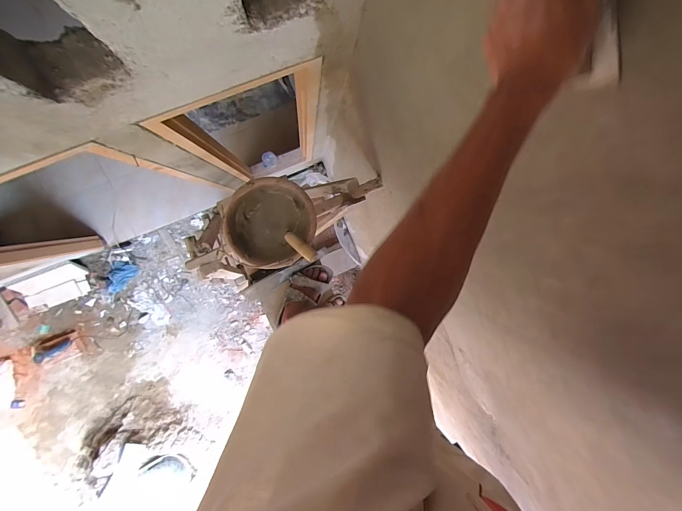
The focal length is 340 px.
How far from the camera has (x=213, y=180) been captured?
2048 millimetres

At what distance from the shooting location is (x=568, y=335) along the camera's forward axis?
0.49m

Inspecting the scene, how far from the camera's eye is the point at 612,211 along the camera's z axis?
34.2 cm

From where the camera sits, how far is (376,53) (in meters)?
0.80

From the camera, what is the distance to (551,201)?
42.0 cm

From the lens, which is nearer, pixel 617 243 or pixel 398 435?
pixel 398 435

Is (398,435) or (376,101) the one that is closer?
(398,435)

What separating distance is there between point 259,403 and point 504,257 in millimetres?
487

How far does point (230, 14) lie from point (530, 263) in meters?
0.66

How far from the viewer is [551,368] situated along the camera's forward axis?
1.912 ft

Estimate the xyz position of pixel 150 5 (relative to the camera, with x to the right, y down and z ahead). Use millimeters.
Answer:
(-287, -376, 508)

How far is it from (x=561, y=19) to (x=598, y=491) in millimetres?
745

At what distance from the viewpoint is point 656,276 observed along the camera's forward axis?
1.041ft

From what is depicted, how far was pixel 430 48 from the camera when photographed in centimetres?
57.2

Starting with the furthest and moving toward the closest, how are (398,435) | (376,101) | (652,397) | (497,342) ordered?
1. (376,101)
2. (497,342)
3. (652,397)
4. (398,435)

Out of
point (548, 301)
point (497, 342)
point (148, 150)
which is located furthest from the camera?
point (148, 150)

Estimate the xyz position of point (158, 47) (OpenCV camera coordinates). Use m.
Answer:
(-0.333, -0.381, 0.618)

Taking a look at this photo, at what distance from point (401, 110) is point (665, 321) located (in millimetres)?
642

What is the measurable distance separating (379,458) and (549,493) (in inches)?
37.37

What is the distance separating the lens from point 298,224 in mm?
1010

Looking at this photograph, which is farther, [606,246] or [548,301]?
[548,301]

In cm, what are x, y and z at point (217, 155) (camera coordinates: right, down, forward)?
(-58.7, -47.7, 161.2)

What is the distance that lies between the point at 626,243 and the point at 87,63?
3.019ft
